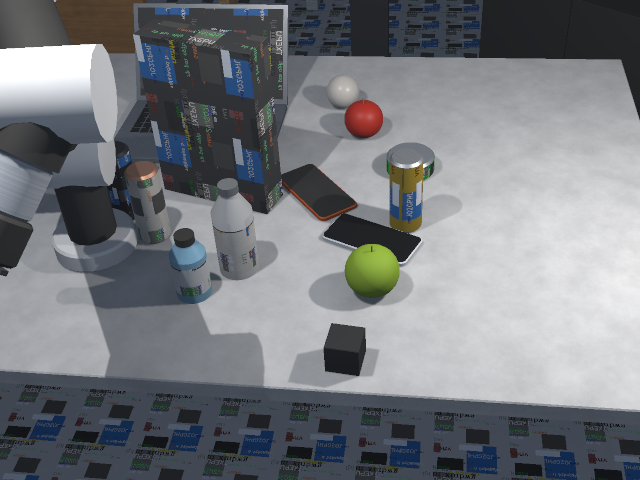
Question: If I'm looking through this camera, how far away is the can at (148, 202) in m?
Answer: 1.3 m

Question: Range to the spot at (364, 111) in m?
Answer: 1.6 m

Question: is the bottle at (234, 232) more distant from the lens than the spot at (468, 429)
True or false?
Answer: false

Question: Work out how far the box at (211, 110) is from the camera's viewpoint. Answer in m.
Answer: 1.4 m

